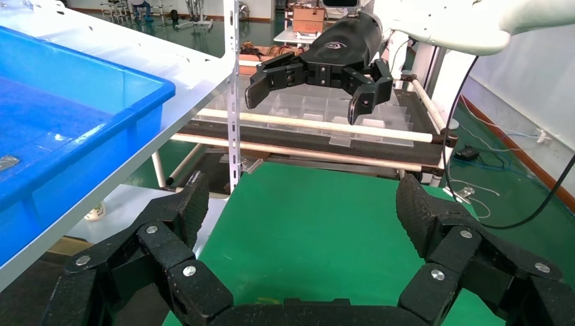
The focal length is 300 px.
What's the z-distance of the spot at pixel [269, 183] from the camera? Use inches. 30.3
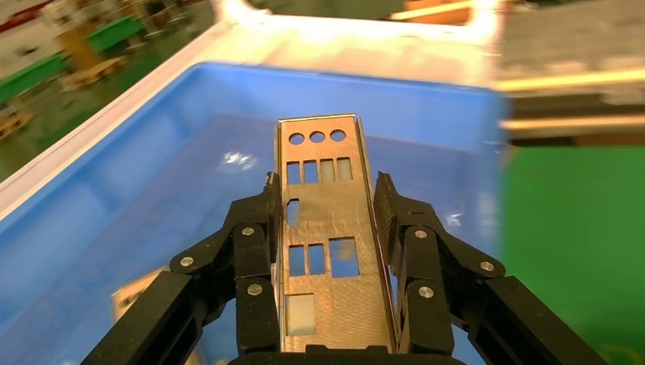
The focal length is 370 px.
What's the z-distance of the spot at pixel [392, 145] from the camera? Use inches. 16.2
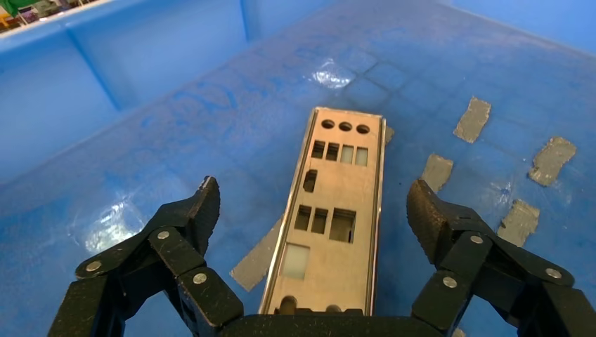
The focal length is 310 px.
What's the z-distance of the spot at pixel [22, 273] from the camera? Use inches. 6.4
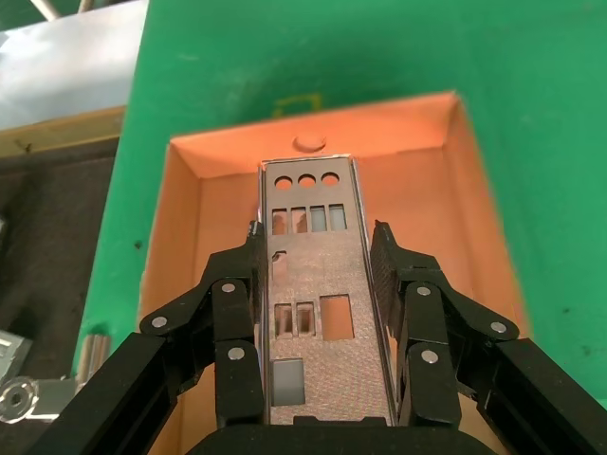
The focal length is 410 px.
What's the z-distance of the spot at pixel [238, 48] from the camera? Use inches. 14.4
